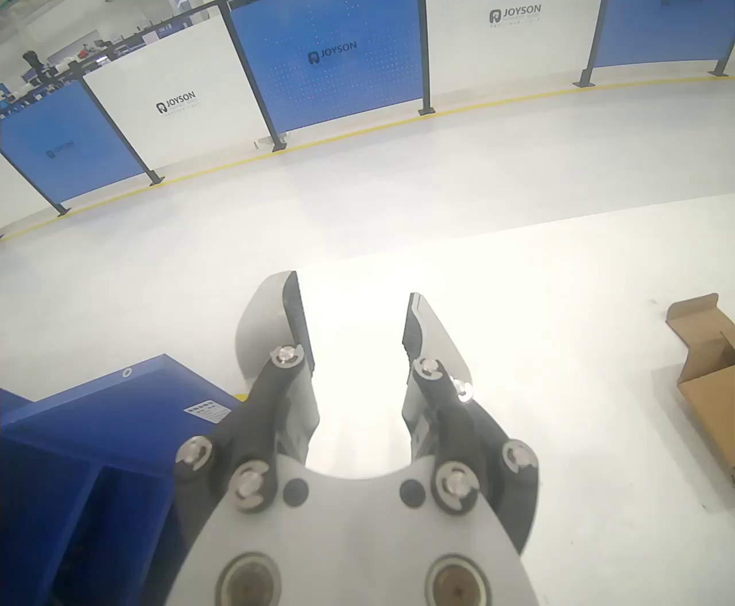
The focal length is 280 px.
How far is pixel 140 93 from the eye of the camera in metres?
2.487

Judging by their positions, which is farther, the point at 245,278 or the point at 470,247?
the point at 245,278

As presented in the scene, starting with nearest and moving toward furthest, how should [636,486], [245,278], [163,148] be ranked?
1. [636,486]
2. [245,278]
3. [163,148]

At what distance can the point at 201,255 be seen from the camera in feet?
6.553

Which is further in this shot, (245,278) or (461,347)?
(245,278)

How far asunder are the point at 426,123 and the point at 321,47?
1.124 metres

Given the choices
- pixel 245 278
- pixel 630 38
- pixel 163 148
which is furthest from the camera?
pixel 163 148

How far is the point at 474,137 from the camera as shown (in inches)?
84.76

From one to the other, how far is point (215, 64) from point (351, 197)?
1.886 meters

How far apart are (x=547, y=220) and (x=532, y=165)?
1.894 ft

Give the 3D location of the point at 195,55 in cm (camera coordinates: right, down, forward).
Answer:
(-144.2, -220.4, 227.8)

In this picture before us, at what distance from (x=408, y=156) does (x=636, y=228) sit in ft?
6.845

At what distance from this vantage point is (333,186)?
217.7 centimetres

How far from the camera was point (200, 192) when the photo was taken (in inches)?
106.38

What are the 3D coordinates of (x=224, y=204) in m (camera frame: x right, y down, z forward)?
(-1.186, -0.880, 2.421)

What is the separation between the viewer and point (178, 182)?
300.7 centimetres

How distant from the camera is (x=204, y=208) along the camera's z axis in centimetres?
246.3

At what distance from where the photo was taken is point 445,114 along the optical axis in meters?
2.548

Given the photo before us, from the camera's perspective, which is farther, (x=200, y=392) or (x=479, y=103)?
(x=479, y=103)

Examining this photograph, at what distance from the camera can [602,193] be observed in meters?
1.470

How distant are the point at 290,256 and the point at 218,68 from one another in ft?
6.920

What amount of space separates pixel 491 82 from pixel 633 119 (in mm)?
1205

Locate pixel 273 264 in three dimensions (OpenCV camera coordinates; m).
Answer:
(-0.534, -0.247, 1.747)
